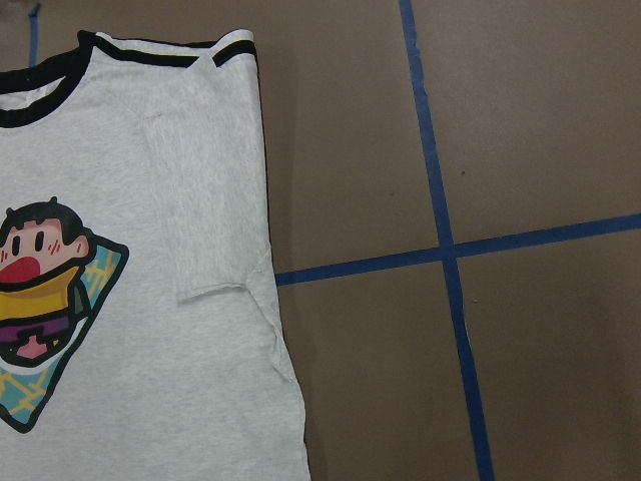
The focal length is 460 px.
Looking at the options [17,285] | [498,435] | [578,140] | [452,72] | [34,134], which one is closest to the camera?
[498,435]

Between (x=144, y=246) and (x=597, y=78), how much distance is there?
15.25 inches

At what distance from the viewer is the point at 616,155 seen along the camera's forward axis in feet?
1.053

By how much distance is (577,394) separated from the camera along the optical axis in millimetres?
298

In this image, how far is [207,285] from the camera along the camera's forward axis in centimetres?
38.7

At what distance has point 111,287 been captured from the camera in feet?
1.363

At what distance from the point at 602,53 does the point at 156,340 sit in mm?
413

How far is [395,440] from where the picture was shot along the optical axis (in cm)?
32.3

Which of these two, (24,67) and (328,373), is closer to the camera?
(328,373)

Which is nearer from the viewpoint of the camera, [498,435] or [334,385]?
[498,435]

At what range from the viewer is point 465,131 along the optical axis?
35.5 centimetres

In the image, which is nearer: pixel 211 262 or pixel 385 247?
pixel 385 247

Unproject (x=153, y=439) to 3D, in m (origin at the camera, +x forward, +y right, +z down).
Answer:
(0.372, -0.135, 0.161)

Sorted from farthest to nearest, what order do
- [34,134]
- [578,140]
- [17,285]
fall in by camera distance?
1. [34,134]
2. [17,285]
3. [578,140]

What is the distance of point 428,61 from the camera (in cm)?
37.5

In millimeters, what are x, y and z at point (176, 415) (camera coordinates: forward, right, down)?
(371, -116, 141)

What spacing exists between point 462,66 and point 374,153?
9.7 cm

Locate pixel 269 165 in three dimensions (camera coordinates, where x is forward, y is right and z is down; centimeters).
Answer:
(39.9, -4.5, -6.3)

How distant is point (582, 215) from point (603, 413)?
0.129 metres

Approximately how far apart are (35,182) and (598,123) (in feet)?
1.661

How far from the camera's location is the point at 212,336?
37.7 centimetres

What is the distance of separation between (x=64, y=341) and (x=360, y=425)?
0.276m

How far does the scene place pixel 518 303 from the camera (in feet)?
1.047
